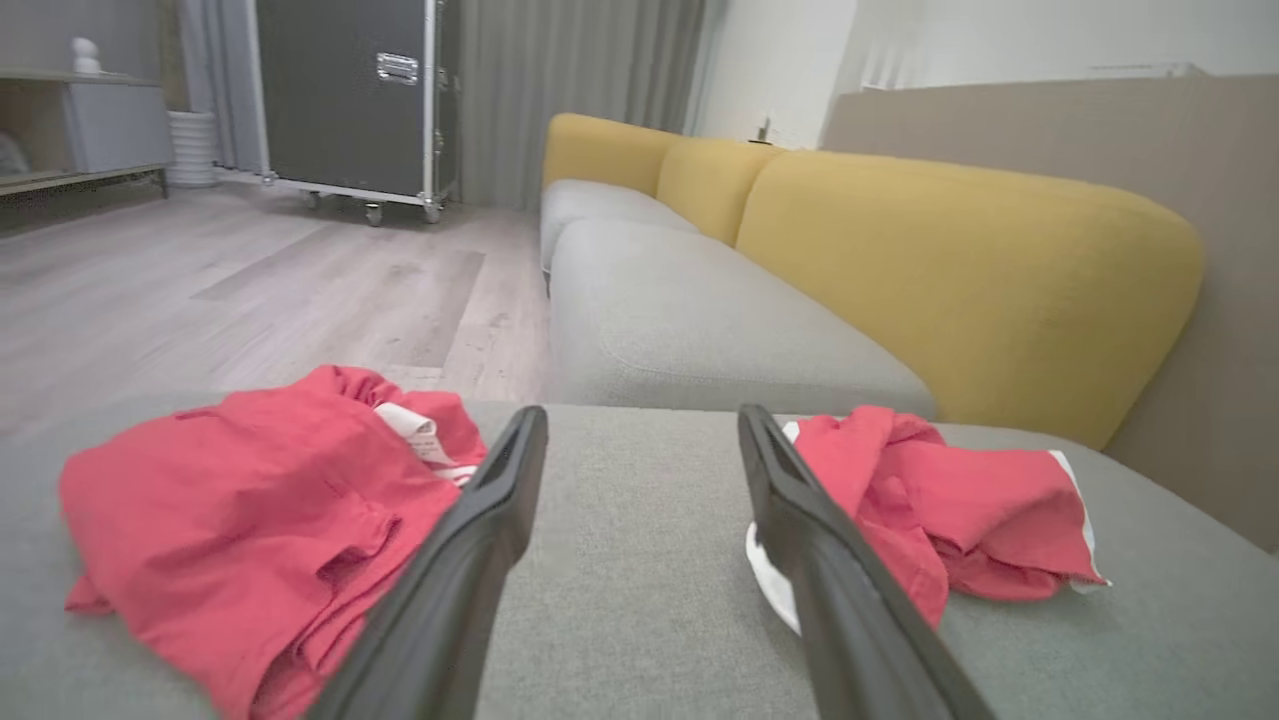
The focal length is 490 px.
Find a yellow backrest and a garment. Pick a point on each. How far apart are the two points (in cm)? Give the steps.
Yellow backrest: pixel (1014, 276), depth ≈ 70.6 cm
Garment: pixel (255, 508), depth ≈ 22.5 cm
Offset across the image ≈ 76.5 cm
Depth offset = 70.6 − 22.5 = 48.1 cm
Total distance = √(offset across the image² + depth offset²) = √(76.5² + 48.1²) = 90.4 cm
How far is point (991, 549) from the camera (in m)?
0.30
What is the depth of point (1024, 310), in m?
0.69
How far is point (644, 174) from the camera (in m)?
2.62
